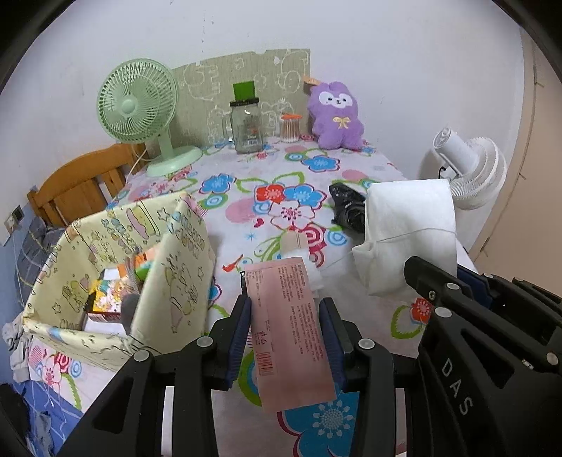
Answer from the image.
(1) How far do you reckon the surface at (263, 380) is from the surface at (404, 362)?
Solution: roughly 7.0 centimetres
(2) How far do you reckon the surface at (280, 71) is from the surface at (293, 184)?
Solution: roughly 39.9 centimetres
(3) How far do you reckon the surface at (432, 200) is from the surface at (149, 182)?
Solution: roughly 58.4 centimetres
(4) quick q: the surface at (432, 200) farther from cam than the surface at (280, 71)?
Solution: no
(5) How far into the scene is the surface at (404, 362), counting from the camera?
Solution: Close to 6.5 centimetres.
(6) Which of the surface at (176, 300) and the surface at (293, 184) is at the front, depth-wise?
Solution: It's the surface at (176, 300).
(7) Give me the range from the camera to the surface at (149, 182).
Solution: Estimated at 46.6 centimetres.
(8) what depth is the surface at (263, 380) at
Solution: Roughly 9.7 centimetres from the viewpoint.
